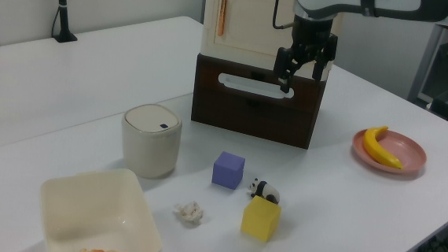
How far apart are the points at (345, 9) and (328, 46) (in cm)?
29.3
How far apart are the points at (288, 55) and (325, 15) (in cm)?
18.5
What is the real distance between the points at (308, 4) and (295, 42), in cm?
19.4
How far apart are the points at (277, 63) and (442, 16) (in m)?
0.377
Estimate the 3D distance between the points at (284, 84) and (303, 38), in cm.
10.8
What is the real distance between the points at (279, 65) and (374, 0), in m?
0.313
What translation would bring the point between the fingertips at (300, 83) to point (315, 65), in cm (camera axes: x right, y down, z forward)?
3.4, -4.0, 0.5
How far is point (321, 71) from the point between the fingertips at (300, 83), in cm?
5.3
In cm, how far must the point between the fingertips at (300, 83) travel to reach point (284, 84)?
5.9
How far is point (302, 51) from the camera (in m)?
0.971
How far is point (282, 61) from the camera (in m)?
0.964
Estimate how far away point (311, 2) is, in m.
0.765
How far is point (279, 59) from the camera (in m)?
0.971
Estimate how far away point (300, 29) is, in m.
0.939
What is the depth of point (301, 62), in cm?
97.9
